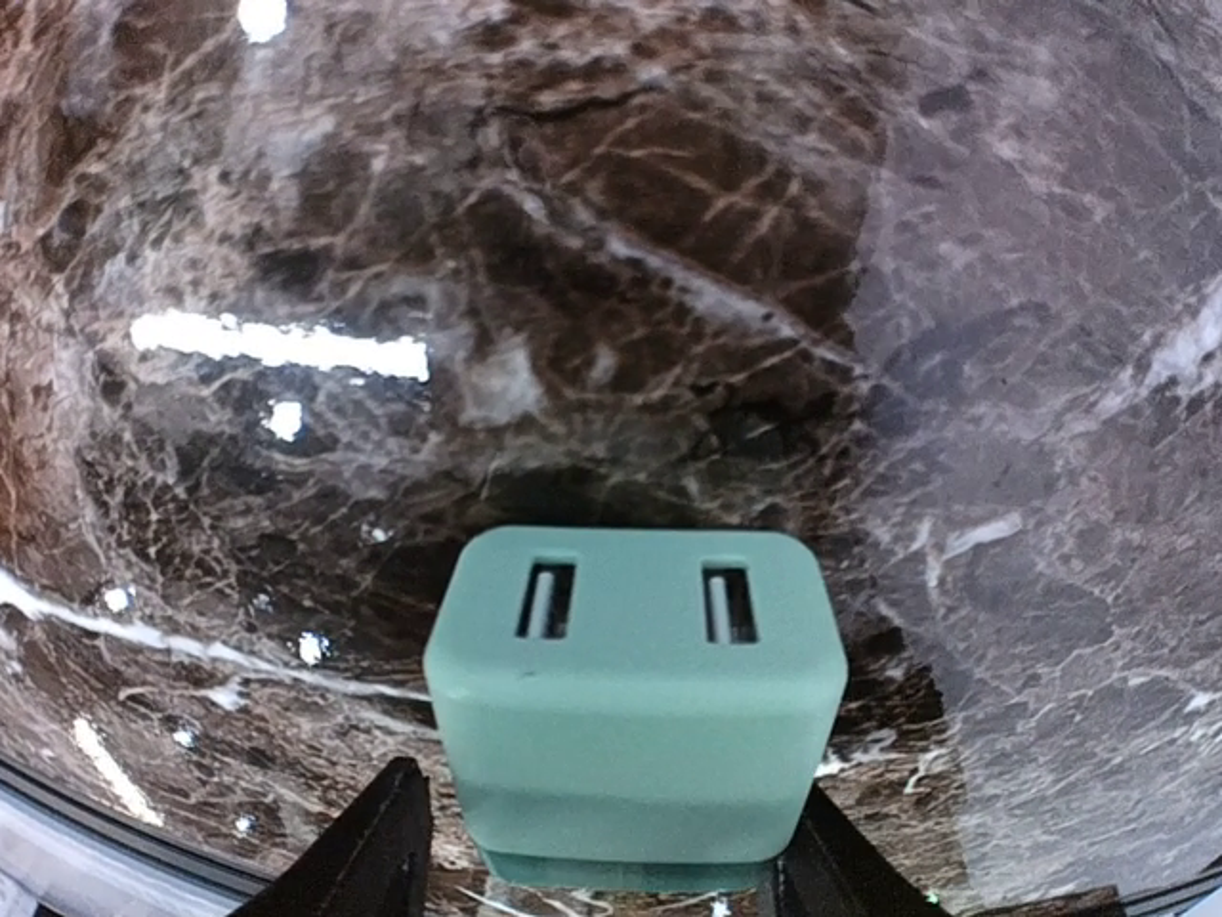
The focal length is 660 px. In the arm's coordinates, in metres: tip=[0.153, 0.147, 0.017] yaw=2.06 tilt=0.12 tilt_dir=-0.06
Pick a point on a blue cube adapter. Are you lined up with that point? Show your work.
Blue cube adapter: at (638, 686)
Spot straight below the gripper: (598, 752)
Gap right in the image ≈ 0.005 m
Gap up in the image ≈ 0.048 m
Image right, in the arm's axes = (cos(yaw), sin(yaw)) = (cos(2.06), sin(2.06)) = (-0.470, 0.883)
Image up, in the arm's axes = (-sin(yaw), cos(yaw)) = (-0.883, -0.470)
Move = gap right × image right + gap up × image up = 0.005 × (-0.470, 0.883) + 0.048 × (-0.883, -0.470) = (-0.045, -0.018) m
New position = tip + move = (0.153, 0.147) + (-0.045, -0.018) = (0.108, 0.129) m
Length of the move = √((-0.045)² + (-0.018)²) = 0.048 m
Lined up (within 0.02 m)? 0.048 ≥ 0.02, so no
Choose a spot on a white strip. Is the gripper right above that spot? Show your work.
White strip: at (184, 333)
Spot straight below the gripper: (598, 752)
Gap right in the image ≈ -0.048 m
Gap up in the image ≈ 0.072 m
Image right, in the arm's axes = (cos(yaw), sin(yaw)) = (cos(2.06), sin(2.06)) = (-0.470, 0.883)
Image up, in the arm's axes = (-sin(yaw), cos(yaw)) = (-0.883, -0.470)
Move = gap right × image right + gap up × image up = -0.048 × (-0.470, 0.883) + 0.072 × (-0.883, -0.470) = (-0.041, -0.076) m
New position = tip + move = (0.153, 0.147) + (-0.041, -0.076) = (0.112, 0.071) m
Length of the move = √((-0.041)² + (-0.076)²) = 0.086 m
Lined up (within 0.02 m)? 0.086 ≥ 0.02, so no
